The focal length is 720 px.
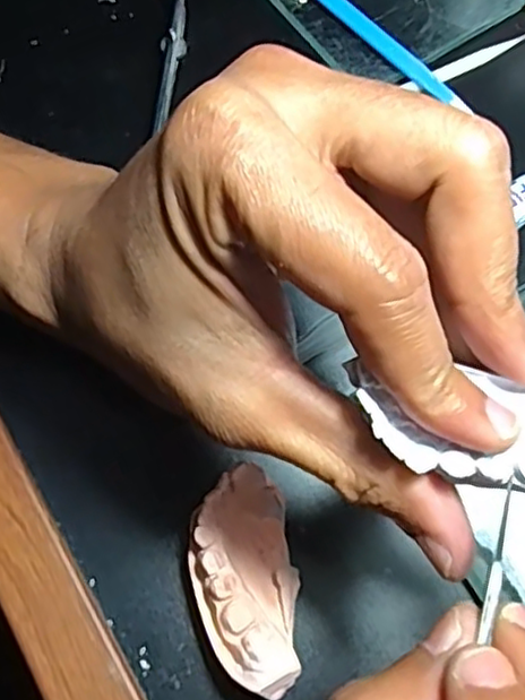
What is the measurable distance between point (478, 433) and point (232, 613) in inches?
4.28

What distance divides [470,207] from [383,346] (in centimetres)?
3.3

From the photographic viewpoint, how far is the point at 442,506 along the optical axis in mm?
161

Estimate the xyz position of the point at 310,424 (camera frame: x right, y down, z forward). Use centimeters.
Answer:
(1.1, 1.6, 16.5)

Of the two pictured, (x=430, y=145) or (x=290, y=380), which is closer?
(x=430, y=145)

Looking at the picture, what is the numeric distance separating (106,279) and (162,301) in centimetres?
1.7

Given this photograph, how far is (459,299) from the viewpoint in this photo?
0.491 feet

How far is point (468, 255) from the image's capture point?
14.5cm

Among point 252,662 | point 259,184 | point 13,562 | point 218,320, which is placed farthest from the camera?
point 13,562

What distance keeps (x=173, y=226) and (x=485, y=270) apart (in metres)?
0.064

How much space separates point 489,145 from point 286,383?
0.219ft

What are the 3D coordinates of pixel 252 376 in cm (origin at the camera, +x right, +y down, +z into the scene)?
(-0.2, 0.5, 16.4)

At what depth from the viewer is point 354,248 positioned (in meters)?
0.134

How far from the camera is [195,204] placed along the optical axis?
0.141m

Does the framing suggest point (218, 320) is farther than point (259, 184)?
Yes

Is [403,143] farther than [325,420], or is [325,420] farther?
[325,420]

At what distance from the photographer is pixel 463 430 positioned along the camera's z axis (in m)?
0.149

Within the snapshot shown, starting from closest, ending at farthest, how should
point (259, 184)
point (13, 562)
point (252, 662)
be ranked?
point (259, 184), point (252, 662), point (13, 562)

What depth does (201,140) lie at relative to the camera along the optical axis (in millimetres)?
136

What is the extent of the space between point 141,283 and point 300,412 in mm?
45

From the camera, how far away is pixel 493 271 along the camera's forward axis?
0.145m

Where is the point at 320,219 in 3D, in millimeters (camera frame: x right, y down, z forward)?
(11, -25, 134)

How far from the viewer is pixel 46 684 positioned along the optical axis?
0.766 ft
